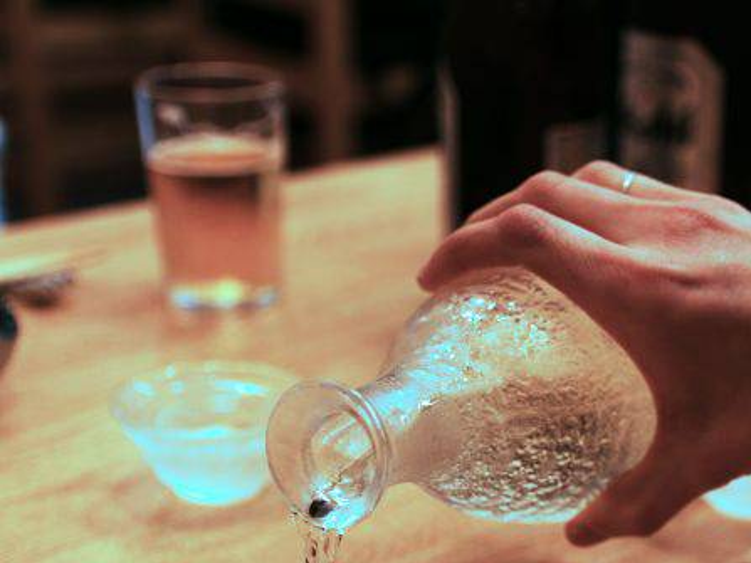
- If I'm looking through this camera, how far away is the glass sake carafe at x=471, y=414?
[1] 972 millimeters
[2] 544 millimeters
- [2] 544 millimeters
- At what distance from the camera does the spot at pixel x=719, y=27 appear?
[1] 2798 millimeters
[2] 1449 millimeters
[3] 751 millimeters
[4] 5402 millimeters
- [3] 751 millimeters
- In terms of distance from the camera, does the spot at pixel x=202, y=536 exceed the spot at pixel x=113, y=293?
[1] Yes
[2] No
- [2] No
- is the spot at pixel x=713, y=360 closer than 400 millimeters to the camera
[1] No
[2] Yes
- [1] No
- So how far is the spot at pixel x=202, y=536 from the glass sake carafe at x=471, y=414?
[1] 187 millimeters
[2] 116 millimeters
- [2] 116 millimeters
